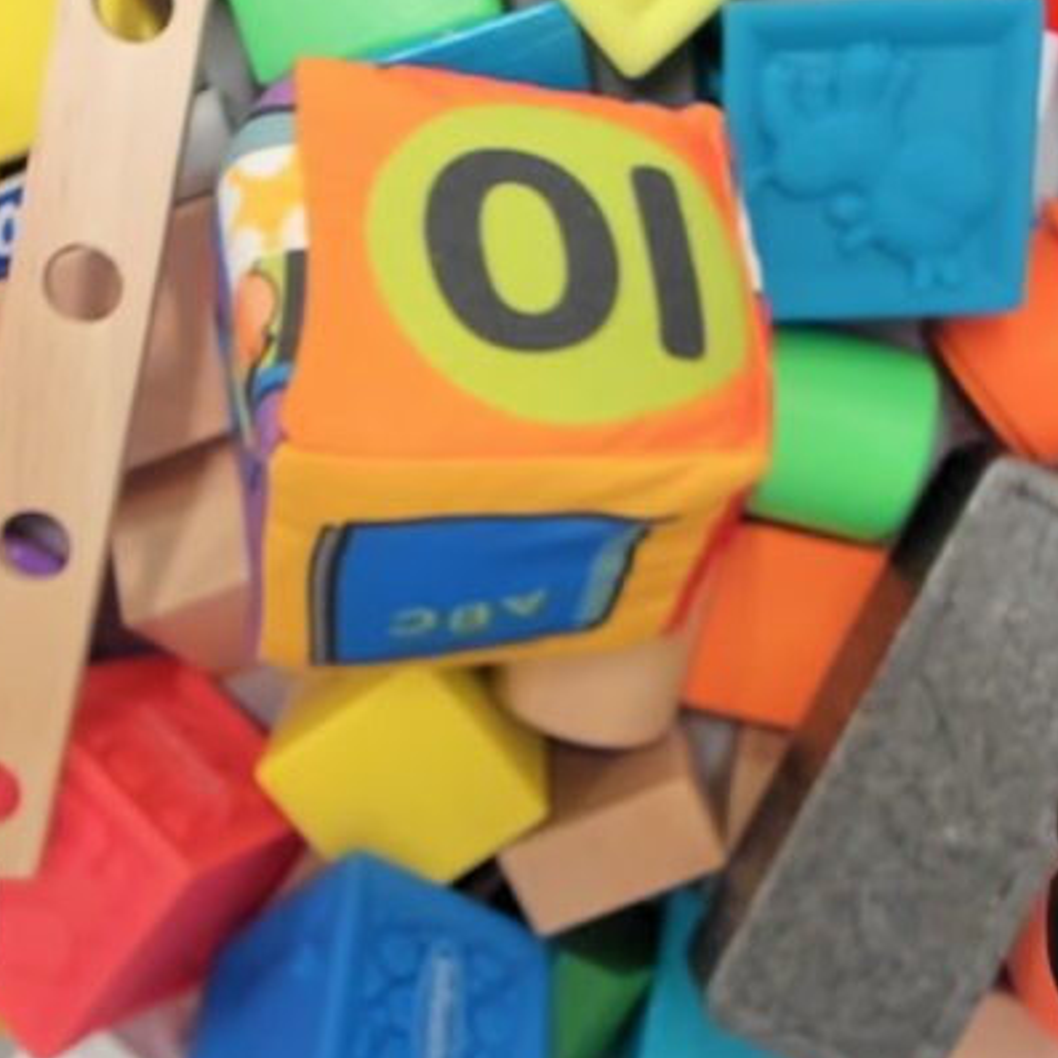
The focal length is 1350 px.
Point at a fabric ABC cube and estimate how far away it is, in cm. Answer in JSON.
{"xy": [521, 446], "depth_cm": 18.8}
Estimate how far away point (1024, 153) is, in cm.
23.9
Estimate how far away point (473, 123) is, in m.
0.216
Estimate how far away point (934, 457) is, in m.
0.310
